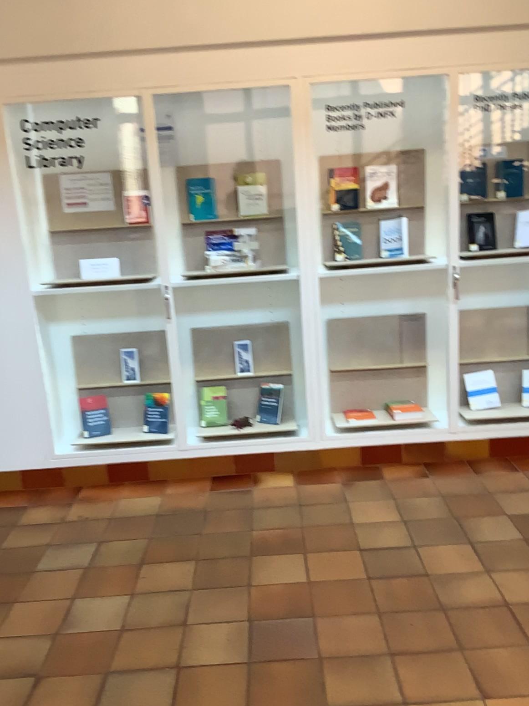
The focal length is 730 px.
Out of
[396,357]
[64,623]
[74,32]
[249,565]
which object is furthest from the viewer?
[396,357]

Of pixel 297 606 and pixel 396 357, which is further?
pixel 396 357

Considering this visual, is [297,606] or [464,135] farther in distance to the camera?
[464,135]

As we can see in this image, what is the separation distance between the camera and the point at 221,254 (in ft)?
13.5

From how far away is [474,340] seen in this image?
446 centimetres

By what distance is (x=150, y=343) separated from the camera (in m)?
4.47

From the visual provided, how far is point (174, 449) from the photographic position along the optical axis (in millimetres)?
4320

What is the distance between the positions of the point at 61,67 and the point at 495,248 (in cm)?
259

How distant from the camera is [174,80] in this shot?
3.76 meters

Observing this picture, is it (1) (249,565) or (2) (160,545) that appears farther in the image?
(2) (160,545)

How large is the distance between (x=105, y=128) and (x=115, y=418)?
1.73 meters

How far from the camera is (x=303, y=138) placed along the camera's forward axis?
3891mm

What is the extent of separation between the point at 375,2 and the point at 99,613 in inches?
124

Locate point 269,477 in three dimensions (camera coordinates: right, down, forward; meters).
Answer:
(0.03, 0.71, 4.16)

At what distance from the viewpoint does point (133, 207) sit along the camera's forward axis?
425 cm

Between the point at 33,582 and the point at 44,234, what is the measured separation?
6.76 feet

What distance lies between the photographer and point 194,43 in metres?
3.70

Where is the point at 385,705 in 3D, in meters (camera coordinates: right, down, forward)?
(0.38, 1.11, 2.26)

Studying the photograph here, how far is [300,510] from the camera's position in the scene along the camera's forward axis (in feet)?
12.2

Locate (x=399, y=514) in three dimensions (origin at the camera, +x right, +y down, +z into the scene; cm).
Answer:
(67, 80, 359)

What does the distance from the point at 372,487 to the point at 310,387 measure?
0.66 metres

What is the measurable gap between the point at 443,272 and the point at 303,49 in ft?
5.01

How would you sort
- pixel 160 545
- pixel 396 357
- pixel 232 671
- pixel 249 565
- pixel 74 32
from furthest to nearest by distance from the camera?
pixel 396 357
pixel 74 32
pixel 160 545
pixel 249 565
pixel 232 671
